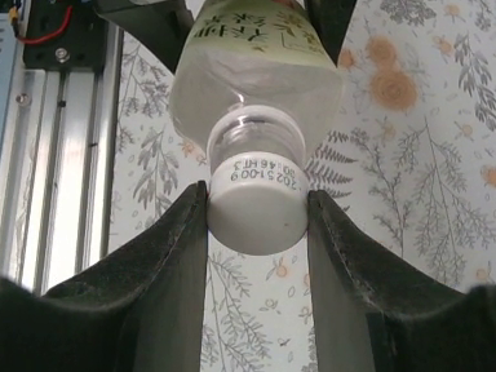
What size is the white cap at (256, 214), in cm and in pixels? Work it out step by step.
Physical size ~ 3.1 cm
Edge pixels: (255, 255), (259, 151)
Size in the image = sqrt((259 - 255)**2 + (255 - 151)**2) = 104 px
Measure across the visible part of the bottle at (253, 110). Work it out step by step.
Physical size ~ 5.8 cm
Edge pixels: (172, 89), (327, 130)
Size in the image = sqrt((327 - 172)**2 + (130 - 89)**2) = 160 px
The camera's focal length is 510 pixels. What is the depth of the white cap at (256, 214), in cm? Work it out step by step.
Depth = focal length * physical size / size in the image = 510 * 3.1 / 104 = 15.2 cm
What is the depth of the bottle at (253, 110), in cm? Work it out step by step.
Depth = focal length * physical size / size in the image = 510 * 5.8 / 160 = 18.5 cm
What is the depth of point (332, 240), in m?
0.103
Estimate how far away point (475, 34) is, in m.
0.519
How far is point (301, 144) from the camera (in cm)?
16.9
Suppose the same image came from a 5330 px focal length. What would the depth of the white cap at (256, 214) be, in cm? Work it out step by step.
Depth = focal length * physical size / size in the image = 5330 * 3.1 / 104 = 158.9 cm
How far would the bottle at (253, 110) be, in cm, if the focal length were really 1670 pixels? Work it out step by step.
Depth = focal length * physical size / size in the image = 1670 * 5.8 / 160 = 60.5 cm
